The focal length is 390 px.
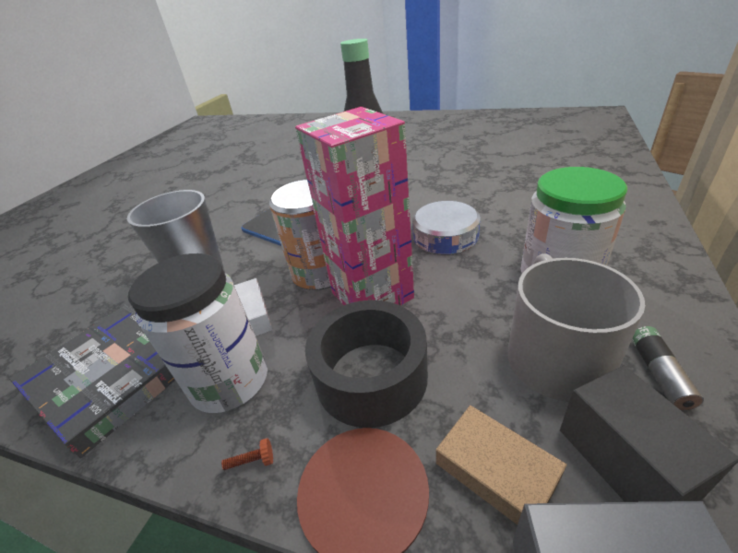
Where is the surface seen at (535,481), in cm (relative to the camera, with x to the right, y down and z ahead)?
(10.7, 13.2, 25.3)

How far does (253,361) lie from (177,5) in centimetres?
273.4

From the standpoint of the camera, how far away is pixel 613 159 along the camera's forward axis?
647 millimetres

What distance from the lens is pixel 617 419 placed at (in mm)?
248

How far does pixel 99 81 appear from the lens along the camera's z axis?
90.7cm

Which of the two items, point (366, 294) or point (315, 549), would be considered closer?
point (315, 549)

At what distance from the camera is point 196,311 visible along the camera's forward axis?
0.919ft

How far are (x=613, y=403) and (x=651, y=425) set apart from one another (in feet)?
0.07

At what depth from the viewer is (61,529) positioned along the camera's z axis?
93.5cm

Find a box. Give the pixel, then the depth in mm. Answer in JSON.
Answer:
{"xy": [643, 441], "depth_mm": 236}

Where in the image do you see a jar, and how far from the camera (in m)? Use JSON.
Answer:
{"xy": [575, 215], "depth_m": 0.354}

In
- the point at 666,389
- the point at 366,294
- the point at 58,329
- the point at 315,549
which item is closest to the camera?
the point at 315,549

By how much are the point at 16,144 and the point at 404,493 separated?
0.96 m

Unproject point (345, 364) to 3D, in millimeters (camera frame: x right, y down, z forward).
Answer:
(-22, 84, 374)

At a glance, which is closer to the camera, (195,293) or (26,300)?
(195,293)

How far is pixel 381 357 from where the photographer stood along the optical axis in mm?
376

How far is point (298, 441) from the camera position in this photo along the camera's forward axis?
31.8cm

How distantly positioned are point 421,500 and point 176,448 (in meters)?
0.20

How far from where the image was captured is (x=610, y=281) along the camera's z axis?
1.050ft
